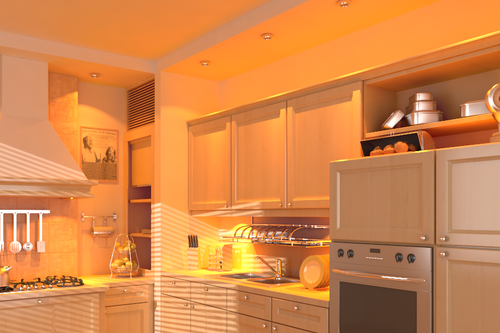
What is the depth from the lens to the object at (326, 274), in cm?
312.0
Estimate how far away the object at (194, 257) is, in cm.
422.5
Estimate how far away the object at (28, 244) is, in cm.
405.5
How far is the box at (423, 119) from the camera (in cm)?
275.3
